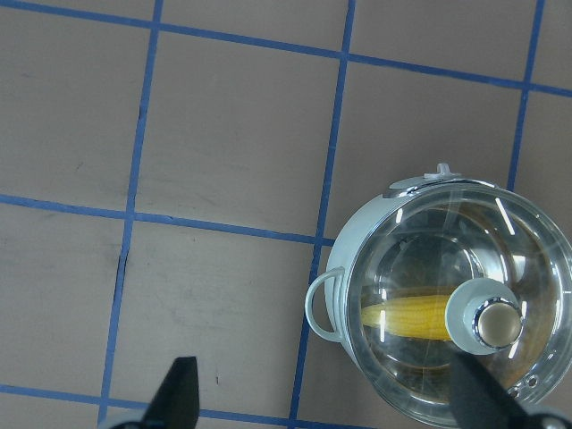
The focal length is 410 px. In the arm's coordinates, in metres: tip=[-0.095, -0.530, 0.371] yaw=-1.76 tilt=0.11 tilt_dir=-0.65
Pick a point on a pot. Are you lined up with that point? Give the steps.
Pot: pixel (357, 267)
Where the gripper would land: (284, 258)
Gap right in the picture ~ 0.066 m
Gap up in the picture ~ 0.005 m, ignoring height (the point only appears below the landing spot because of the viewpoint)
Picture right, in the arm's axes = (cos(yaw), sin(yaw)) = (cos(-1.76), sin(-1.76)) = (-0.188, -0.982)
Picture up, in the arm's axes = (-sin(yaw), cos(yaw)) = (0.982, -0.188)
Move = gap right * picture right + gap up * picture up = 0.066 * (-0.188, -0.982) + 0.005 * (0.982, -0.188) = (-0.007, -0.066) m
New position = tip + move = (-0.095, -0.530) + (-0.007, -0.066) = (-0.102, -0.596) m
Length of the move = sqrt((-0.007)**2 + (-0.066)**2) = 0.066 m
Lined up (within 0.02 m)? 0.066 >= 0.02, so no
